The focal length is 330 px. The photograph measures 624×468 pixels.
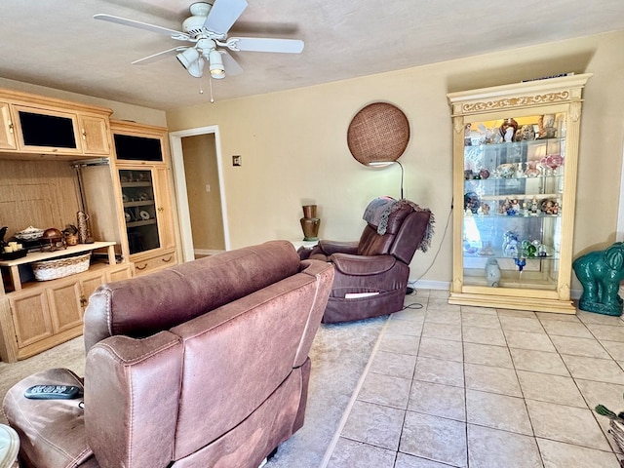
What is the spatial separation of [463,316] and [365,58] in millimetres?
2494

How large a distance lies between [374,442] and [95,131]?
3.49 meters

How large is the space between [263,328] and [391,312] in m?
2.10

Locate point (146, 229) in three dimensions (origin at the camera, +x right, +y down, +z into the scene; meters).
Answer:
(-2.01, -0.05, 4.03)

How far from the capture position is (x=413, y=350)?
2.41 m

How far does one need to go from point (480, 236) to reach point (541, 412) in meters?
1.93

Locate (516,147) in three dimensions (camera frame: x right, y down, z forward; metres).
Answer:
(1.91, -0.81, 3.11)

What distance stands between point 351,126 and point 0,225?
3489 millimetres

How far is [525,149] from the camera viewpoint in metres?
3.09

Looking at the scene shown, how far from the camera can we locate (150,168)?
4027 mm

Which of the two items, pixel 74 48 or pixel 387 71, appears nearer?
pixel 74 48

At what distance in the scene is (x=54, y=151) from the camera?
2.87m

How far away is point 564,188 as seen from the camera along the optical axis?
2.85 metres

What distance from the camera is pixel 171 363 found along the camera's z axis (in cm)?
77

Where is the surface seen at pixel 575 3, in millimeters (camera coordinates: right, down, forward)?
(1783, -1559, 2244)

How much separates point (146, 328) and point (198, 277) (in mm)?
216

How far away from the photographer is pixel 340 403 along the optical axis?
190 cm

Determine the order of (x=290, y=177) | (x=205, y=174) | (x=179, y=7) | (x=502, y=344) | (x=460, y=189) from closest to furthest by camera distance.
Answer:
(x=179, y=7) < (x=502, y=344) < (x=460, y=189) < (x=290, y=177) < (x=205, y=174)

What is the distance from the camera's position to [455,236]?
10.6ft

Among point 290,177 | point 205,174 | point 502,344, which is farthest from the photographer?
point 205,174

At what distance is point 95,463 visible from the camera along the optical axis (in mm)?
951

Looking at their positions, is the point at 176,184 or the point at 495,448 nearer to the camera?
the point at 495,448

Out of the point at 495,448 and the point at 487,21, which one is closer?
the point at 495,448
